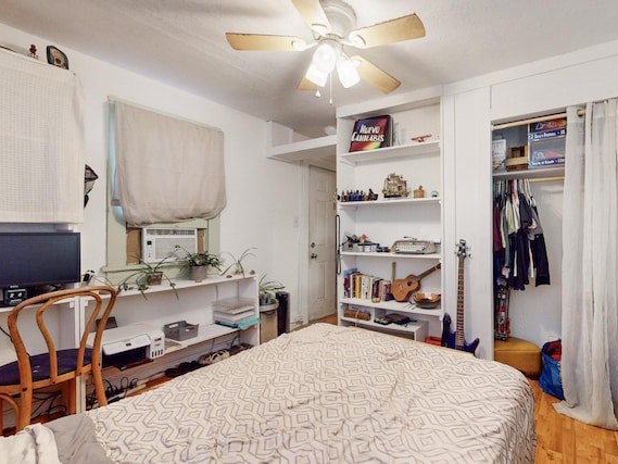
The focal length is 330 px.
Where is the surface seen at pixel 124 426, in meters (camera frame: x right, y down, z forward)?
(-0.57, 0.61, 1.06)

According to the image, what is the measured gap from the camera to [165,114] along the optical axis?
283cm

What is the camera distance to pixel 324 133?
4.17 metres

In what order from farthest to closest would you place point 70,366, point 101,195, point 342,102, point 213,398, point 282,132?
point 282,132
point 342,102
point 101,195
point 70,366
point 213,398

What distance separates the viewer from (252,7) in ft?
6.01

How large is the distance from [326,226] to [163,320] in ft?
8.13

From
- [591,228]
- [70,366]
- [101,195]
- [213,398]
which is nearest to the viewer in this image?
[213,398]

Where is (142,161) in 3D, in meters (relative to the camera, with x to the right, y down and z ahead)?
(-1.29, -0.55, 2.64)

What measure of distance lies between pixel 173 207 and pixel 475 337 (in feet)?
8.80

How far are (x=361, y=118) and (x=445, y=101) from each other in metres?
0.84

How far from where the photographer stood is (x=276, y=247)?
390 centimetres

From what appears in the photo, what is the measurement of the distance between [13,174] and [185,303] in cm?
154

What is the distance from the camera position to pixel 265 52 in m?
2.29

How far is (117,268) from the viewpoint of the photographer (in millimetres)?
2543

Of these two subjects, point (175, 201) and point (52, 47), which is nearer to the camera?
point (52, 47)

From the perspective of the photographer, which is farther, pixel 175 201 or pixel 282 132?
pixel 282 132

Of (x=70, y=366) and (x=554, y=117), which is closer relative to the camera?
(x=70, y=366)

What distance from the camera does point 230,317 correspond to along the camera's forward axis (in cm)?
300

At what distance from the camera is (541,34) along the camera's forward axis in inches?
80.0

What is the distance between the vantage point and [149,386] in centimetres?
267

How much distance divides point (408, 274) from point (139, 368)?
96.3 inches

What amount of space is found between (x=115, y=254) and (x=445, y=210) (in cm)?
263

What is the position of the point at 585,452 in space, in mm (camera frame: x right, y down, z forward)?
(1513, 1202, 1777)
